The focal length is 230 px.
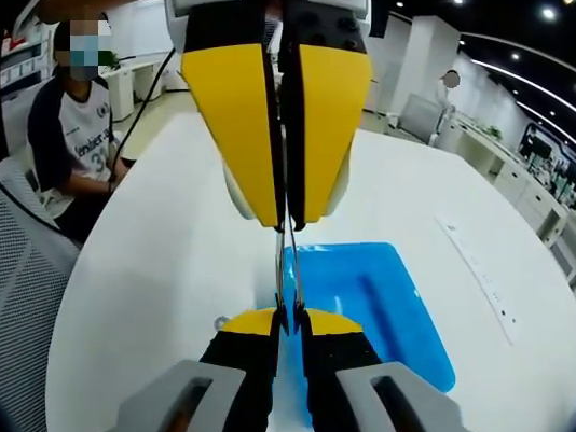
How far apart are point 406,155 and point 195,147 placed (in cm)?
58.3

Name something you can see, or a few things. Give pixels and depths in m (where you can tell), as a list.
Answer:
- person (69, 127)
- container (376, 298): 0.226 m

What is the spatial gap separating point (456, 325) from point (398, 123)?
2600 mm

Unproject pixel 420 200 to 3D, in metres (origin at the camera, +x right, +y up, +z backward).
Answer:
(0.274, 0.029, -0.417)

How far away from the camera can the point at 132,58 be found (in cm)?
251.2

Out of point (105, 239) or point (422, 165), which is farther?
point (422, 165)

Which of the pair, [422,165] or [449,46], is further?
[449,46]

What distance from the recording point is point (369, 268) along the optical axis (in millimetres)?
246

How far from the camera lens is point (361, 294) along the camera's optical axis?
0.759ft

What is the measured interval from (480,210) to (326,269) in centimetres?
53.0

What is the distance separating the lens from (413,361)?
15.8cm

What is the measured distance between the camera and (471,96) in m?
3.27

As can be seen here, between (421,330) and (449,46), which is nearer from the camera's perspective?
(421,330)

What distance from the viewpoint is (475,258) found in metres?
0.31

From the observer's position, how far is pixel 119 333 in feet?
0.48

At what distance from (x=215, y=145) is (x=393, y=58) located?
4.44 m

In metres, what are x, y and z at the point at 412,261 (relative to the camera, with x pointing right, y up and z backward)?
(0.176, -0.066, -0.284)

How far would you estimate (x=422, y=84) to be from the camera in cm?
298.8
